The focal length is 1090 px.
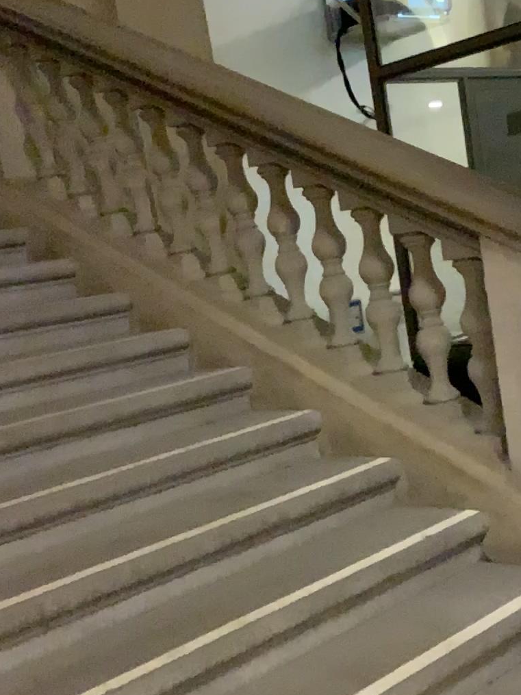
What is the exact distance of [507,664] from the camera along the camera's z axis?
2729 millimetres

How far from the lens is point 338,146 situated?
3551mm

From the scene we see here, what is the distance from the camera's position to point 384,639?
107 inches

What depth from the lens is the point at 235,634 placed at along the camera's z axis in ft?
8.54

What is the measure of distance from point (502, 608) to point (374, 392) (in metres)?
0.99

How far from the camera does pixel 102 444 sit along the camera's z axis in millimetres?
3399

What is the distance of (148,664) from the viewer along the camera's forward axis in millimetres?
2422

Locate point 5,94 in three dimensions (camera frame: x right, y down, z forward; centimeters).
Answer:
(-108, -107, 487)

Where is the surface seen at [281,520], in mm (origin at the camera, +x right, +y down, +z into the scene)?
(61, 505, 3149)

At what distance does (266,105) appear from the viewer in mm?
3762

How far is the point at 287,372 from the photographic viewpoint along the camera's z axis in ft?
12.5

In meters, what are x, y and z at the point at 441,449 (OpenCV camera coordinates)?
(0.56, 0.31, 3.32)

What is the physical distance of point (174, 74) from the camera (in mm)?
4094

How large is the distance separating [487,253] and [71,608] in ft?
4.85

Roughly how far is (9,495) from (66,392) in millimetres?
635
